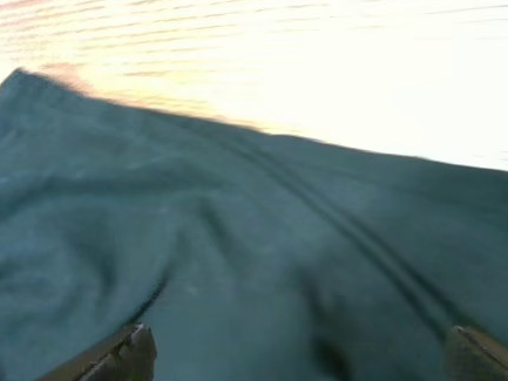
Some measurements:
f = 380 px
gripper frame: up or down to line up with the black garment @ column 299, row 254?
down
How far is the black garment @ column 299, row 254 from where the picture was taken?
approximately 19.2 cm
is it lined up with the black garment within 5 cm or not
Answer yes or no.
yes
